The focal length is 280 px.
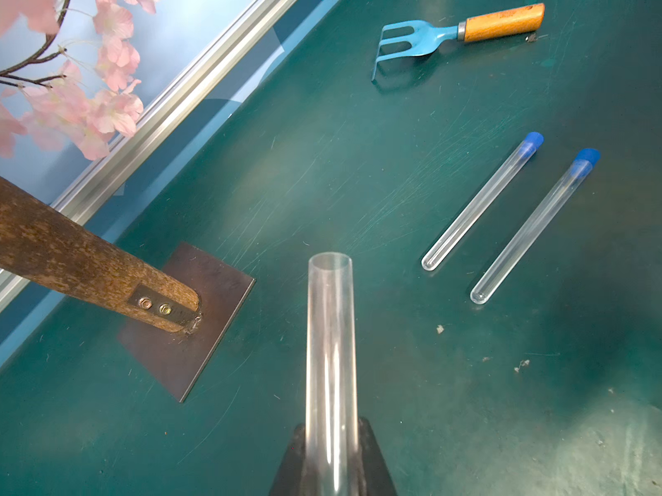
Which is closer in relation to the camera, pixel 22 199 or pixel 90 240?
pixel 22 199

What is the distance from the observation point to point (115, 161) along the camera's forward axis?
0.347 metres

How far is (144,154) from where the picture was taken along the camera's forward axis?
36.4cm

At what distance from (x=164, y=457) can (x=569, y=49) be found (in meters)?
0.565

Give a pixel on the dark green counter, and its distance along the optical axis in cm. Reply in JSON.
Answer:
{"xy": [324, 172], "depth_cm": 34.5}

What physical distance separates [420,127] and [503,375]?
9.96 inches

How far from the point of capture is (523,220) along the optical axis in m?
0.247

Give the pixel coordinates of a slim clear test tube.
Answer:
(330, 335)

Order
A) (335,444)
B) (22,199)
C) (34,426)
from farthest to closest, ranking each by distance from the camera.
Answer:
(34,426)
(22,199)
(335,444)

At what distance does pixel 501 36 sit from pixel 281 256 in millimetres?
358

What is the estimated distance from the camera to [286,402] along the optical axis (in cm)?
23.7

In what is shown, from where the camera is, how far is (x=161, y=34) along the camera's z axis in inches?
14.93

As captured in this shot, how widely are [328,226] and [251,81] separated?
315 mm

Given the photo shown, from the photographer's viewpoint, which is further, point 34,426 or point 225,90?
point 225,90

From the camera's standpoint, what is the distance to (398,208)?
29.1cm

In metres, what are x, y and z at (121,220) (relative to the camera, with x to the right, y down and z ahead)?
(-0.316, -0.037, 0.419)

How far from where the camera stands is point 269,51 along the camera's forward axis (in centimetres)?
47.7

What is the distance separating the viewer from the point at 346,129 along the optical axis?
1.199 ft

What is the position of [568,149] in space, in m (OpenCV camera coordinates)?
(0.217, -0.084, 0.265)
